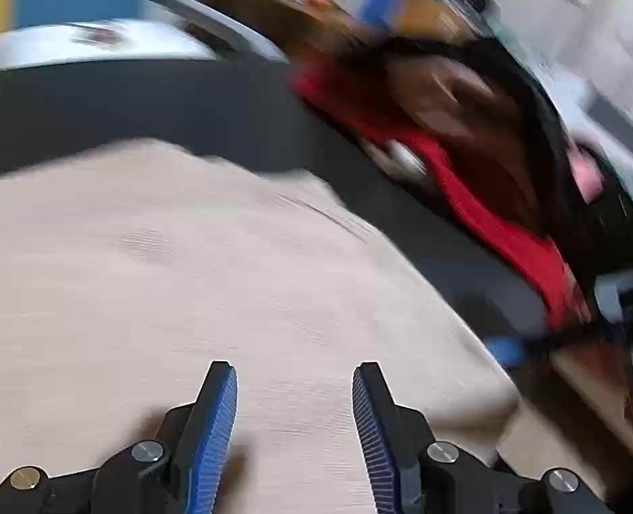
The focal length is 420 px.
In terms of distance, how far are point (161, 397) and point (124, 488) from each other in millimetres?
107

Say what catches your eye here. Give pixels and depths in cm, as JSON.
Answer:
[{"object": "red garment", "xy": [471, 197], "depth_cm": 44.7}]

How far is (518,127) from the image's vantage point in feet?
1.441

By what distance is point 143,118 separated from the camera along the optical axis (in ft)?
1.161

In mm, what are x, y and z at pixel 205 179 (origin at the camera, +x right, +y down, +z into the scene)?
(-76, -53, 273)

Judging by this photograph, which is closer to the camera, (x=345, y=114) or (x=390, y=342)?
(x=390, y=342)

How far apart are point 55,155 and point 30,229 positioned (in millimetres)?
107

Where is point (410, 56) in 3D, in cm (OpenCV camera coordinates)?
(11.9, -24.8, 46.4)

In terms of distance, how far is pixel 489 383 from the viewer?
0.779 ft

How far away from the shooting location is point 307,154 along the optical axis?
0.416 m

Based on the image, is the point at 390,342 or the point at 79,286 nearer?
the point at 79,286

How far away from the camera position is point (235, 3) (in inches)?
49.26

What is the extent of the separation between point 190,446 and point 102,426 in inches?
3.47

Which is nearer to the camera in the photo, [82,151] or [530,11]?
[82,151]

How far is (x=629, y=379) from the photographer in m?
0.213

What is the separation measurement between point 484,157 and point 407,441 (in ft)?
1.471

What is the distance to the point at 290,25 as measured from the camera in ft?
3.771

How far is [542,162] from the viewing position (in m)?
0.445
